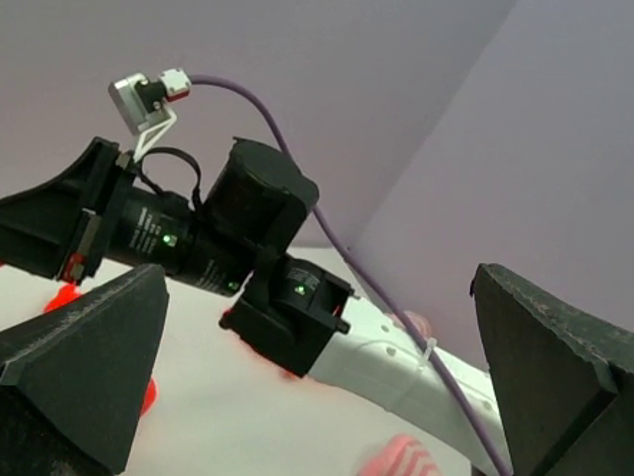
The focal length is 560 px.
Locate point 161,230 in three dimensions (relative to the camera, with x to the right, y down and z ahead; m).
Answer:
(-0.108, -0.005, 0.398)

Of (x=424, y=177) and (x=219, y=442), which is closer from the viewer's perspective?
(x=219, y=442)

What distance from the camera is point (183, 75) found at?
403mm

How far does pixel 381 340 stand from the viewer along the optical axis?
0.424 meters

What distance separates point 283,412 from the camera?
0.824 meters

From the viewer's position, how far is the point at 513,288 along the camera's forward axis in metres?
0.121

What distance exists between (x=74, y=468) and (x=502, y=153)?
96.6 centimetres

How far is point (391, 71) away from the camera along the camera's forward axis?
3.078 feet

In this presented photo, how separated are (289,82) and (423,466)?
23.14 inches

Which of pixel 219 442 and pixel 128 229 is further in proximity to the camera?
pixel 219 442

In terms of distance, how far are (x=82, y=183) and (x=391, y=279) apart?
0.866 metres

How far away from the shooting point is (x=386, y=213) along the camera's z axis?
1191 mm

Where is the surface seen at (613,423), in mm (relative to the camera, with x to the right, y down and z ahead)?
(41, 25, 76)

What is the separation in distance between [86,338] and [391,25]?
0.857 meters

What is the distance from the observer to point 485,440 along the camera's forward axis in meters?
0.415

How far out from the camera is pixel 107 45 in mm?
698

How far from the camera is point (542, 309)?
0.106m

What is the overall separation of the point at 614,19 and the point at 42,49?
2.632ft

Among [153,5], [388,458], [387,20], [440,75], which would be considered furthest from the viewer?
[440,75]

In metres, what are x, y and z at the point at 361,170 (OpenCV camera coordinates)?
(0.087, -0.132, 1.091)

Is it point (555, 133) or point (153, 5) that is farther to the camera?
point (555, 133)

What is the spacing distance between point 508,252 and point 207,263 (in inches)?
27.09

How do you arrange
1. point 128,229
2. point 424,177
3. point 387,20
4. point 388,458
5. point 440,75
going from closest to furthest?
point 128,229, point 388,458, point 387,20, point 440,75, point 424,177
